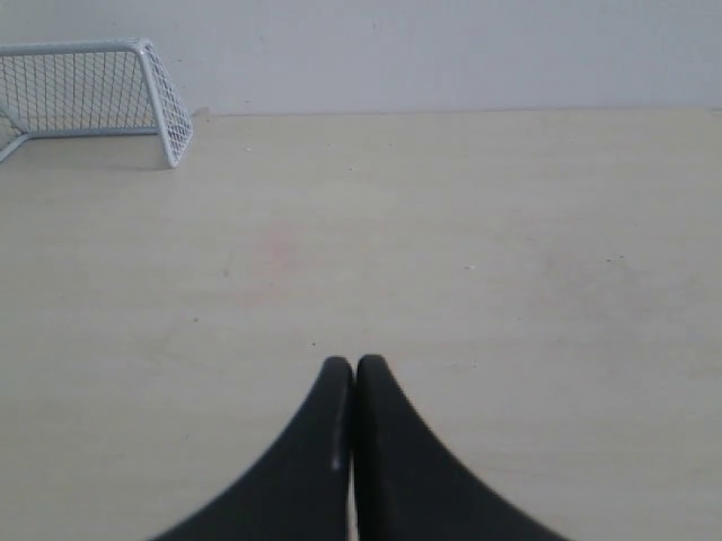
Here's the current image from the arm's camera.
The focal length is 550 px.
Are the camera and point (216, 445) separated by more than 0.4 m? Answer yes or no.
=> no
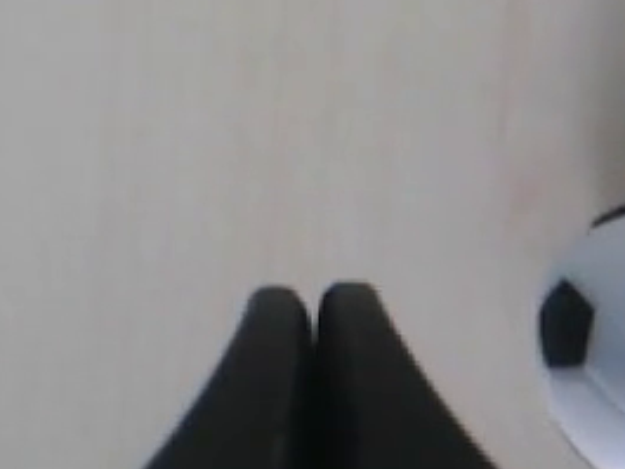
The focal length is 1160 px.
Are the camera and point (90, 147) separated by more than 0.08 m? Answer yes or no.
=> yes
